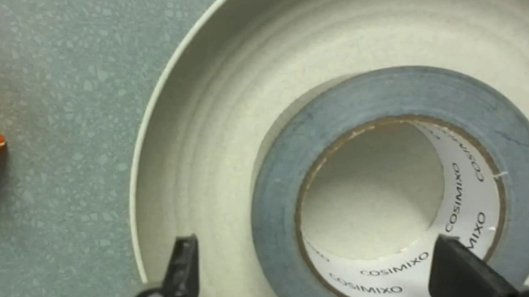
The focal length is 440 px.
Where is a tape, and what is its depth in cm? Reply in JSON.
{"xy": [366, 288], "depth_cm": 20.6}
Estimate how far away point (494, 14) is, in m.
0.200
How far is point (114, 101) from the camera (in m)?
0.228
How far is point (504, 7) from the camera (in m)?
0.198
